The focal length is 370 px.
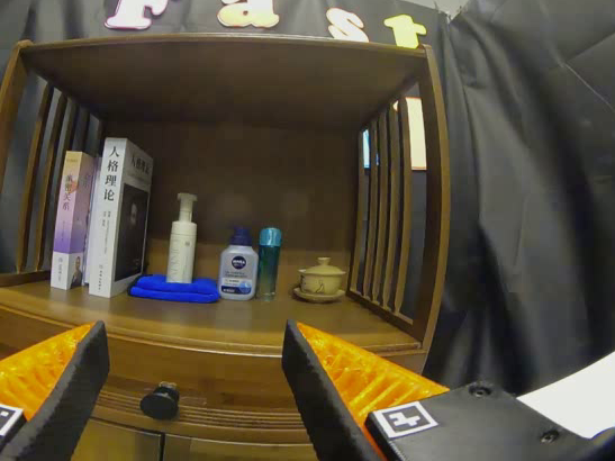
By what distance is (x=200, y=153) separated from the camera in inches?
27.91

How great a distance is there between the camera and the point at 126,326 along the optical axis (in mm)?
361

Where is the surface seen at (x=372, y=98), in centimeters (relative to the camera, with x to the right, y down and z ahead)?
(11.5, -23.4, 55.2)

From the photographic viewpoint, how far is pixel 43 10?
35.87 inches

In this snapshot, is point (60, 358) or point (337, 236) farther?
point (337, 236)

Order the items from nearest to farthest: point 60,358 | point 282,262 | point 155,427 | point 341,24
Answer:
point 60,358, point 155,427, point 282,262, point 341,24

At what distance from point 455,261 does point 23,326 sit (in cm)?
126.7

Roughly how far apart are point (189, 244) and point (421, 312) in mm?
387

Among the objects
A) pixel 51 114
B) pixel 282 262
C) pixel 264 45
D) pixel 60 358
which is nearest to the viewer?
pixel 60 358

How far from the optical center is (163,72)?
450 millimetres

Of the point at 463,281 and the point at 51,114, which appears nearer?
the point at 51,114

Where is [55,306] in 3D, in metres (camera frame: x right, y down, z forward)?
(-0.298, 0.121, 0.369)

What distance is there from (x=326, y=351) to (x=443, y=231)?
0.293 metres

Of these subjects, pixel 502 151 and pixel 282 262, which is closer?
pixel 282 262

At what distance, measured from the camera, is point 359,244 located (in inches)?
27.99

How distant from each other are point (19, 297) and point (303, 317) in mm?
386

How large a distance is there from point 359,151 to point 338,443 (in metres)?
0.706

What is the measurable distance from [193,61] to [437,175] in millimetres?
350

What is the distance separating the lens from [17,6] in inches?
31.81

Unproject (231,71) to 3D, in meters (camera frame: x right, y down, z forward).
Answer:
(-0.097, -0.252, 0.458)

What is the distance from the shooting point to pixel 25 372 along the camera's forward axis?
0.277ft

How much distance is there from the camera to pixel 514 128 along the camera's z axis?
1.216m

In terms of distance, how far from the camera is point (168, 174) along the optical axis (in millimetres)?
695
